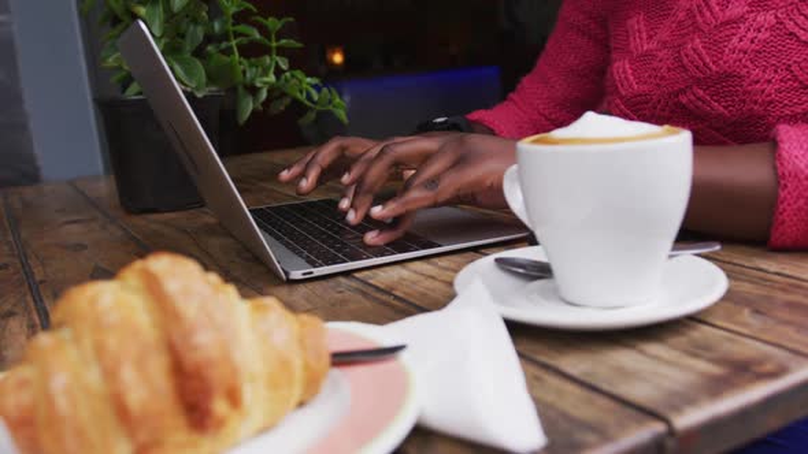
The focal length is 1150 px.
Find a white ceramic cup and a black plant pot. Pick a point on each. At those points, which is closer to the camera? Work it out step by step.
White ceramic cup: pixel (604, 212), depth ≈ 64.9 cm
Black plant pot: pixel (152, 155), depth ≈ 107.4 cm
Compare the depths: 64.9 < 107.4
Closer to the camera: white ceramic cup
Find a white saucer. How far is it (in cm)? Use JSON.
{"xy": [562, 315], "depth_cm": 63.8}
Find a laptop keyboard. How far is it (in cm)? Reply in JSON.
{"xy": [329, 234], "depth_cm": 88.6}
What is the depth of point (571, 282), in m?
0.667
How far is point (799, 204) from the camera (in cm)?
77.4
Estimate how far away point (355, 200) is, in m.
0.857
